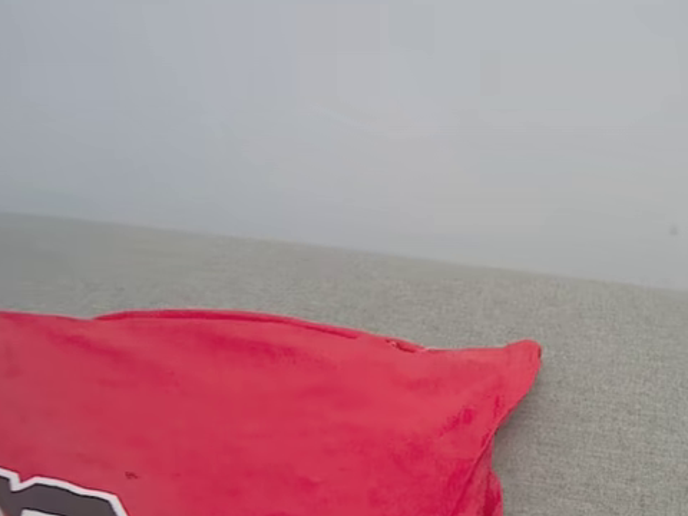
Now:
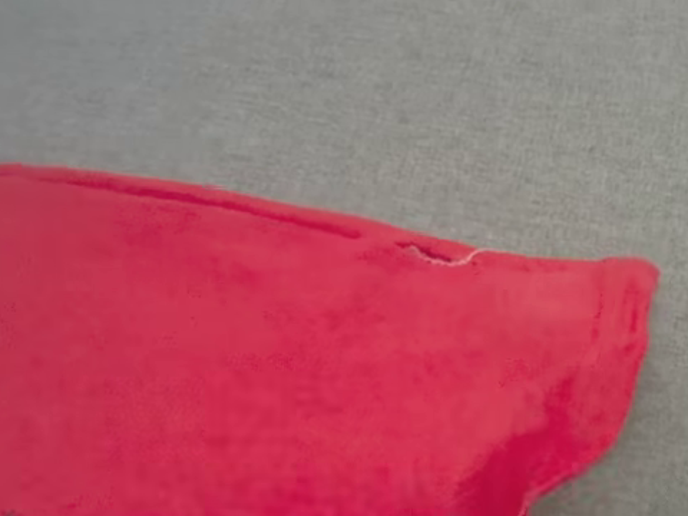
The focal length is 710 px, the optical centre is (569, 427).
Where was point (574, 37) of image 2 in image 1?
[542, 319]
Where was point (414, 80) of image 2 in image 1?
[435, 342]
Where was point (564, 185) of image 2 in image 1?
[541, 402]
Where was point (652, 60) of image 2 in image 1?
[596, 332]
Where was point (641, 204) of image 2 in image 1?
[595, 413]
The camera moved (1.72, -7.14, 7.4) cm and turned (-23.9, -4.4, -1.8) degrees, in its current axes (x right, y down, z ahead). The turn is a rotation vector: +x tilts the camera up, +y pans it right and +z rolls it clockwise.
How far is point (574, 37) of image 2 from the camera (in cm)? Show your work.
Same point in image 1: (542, 319)
Lens distortion: small
With the camera's turn undone = (542, 319) rotated by (23.9, 4.4, 1.8) degrees = (607, -26)
Shift in y = -26 - 37 = -63 px
Pixels from centre = -26 - 427 = -453 px
Depth = (focal length · move down - pixels from centre · move ahead) / shift = (710 · (-7.14) - (-453) · 7.4) / (-63) = (-5069.4 - (-3352.2)) / (-63) = -1717.2 / (-63) = 27.3 cm
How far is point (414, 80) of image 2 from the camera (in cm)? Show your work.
Same point in image 1: (435, 342)
Lens distortion: small
With the camera's turn undone = (435, 342) rotated by (23.9, 4.4, 1.8) degrees = (484, 4)
Shift in y = 4 - 80 = -76 px
Pixels from centre = 4 - 427 = -423 px
Depth = (focal length · move down - pixels from centre · move ahead) / shift = (710 · (-7.14) - (-423) · 7.4) / (-76) = (-5069.4 - (-3130.2)) / (-76) = -1939.2 / (-76) = 25.5 cm
